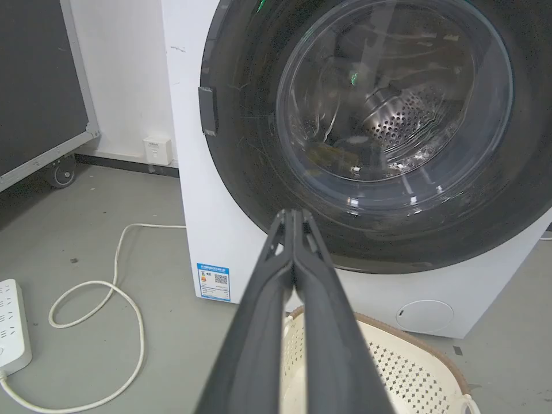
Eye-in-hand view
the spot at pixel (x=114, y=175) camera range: 118.5 cm
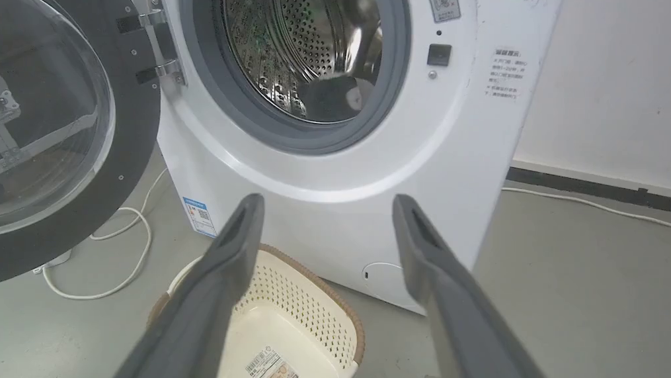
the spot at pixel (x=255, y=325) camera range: 62.0 cm
